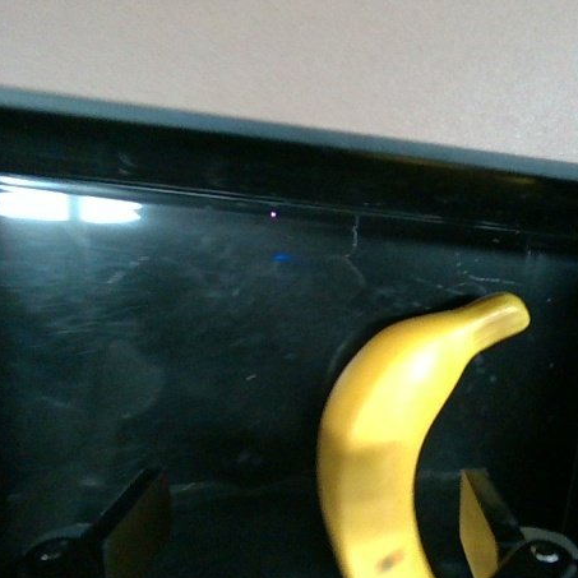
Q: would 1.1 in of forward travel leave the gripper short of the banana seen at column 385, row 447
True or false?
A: False.
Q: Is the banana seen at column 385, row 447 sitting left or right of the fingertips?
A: Right.
